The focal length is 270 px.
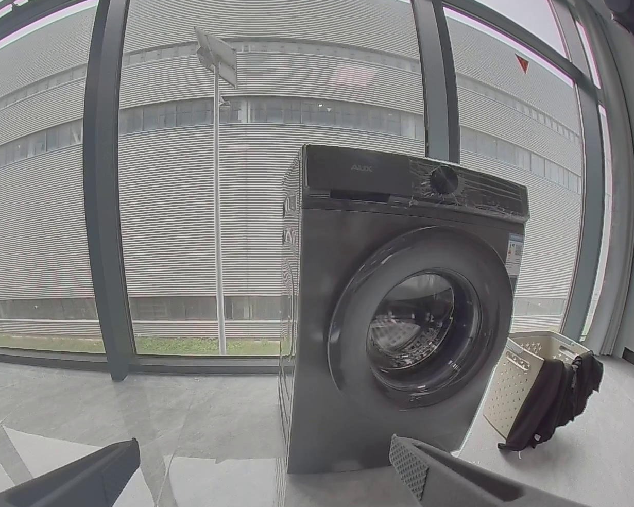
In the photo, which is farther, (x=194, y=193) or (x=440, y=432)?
(x=194, y=193)

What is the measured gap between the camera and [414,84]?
120.6 cm

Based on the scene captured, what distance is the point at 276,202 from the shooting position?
3.681 feet

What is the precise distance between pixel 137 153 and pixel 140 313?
2.391 ft

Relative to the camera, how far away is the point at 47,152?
854 mm

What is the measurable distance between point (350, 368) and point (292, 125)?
0.974 meters

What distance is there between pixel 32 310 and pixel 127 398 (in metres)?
0.813

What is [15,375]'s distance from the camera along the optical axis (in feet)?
2.312

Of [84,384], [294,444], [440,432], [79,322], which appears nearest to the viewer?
[294,444]

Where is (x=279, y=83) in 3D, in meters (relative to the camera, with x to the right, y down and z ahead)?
(-0.128, -0.725, 1.066)

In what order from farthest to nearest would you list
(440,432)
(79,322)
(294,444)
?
(79,322) → (440,432) → (294,444)

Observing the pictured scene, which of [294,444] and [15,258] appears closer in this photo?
[294,444]

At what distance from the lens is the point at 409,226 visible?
1.786ft

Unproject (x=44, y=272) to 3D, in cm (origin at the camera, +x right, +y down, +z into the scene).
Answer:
(-132.9, 2.3, 90.3)

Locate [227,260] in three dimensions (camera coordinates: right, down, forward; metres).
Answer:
(-0.379, 0.023, 1.110)

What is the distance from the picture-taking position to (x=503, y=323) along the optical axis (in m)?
0.586

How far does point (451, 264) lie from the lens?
55.1cm

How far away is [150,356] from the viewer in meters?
1.058

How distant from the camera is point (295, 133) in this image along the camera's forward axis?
110.6 cm

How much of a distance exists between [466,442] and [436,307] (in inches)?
22.43

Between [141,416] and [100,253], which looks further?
[100,253]

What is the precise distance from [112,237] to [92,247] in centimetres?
10.6

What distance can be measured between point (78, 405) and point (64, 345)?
0.505 m
